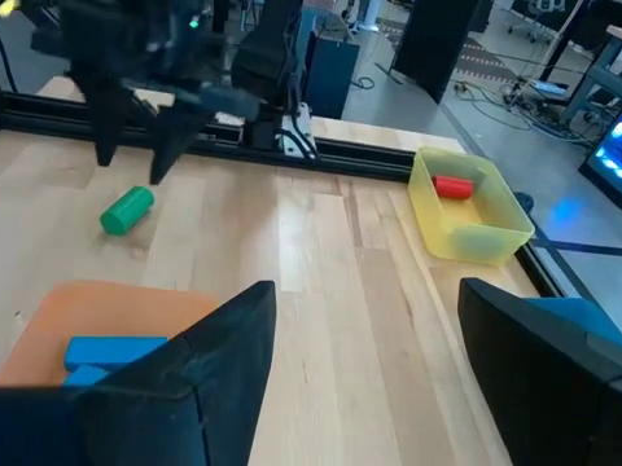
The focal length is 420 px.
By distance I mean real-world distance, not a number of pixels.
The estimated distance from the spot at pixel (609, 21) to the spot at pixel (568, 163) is 1.35 metres.
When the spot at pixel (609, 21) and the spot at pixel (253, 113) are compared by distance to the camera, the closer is the spot at pixel (253, 113).
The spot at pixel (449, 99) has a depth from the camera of 3.54 metres.
